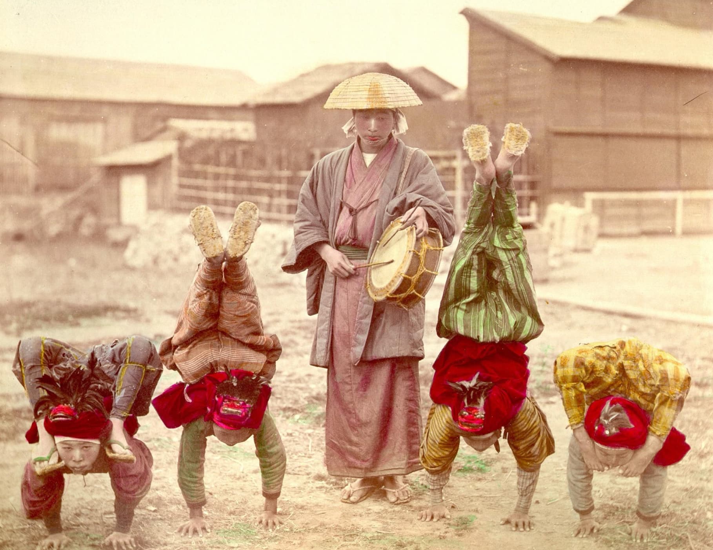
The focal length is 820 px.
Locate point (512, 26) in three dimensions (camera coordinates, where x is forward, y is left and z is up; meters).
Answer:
(9.63, -1.84, 2.92)

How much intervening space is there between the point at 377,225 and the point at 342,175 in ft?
1.21

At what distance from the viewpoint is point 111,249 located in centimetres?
1294

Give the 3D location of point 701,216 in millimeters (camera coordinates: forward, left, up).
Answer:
(10133, -4273, 722)

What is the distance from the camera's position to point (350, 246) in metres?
4.44

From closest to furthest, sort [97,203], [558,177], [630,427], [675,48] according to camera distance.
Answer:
[630,427]
[675,48]
[558,177]
[97,203]

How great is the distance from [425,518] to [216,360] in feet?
4.66

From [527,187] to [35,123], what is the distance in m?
6.74

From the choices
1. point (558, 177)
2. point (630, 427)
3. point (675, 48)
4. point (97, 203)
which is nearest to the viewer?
point (630, 427)

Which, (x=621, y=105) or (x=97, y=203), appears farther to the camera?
(x=97, y=203)

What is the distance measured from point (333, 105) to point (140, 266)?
349 inches

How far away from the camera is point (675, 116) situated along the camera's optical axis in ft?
33.5

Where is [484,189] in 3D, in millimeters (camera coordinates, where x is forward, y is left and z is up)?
(3947, -617, 412)

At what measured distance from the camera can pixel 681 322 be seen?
8.34m

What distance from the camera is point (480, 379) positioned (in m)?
3.98

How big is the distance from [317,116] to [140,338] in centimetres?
749

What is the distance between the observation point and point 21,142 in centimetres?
1135

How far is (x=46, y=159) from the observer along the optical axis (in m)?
11.5

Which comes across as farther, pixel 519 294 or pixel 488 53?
pixel 488 53

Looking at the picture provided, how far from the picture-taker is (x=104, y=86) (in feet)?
35.7

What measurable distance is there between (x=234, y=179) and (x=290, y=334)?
4.01 meters

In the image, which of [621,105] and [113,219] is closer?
[621,105]

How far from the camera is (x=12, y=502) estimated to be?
469 cm
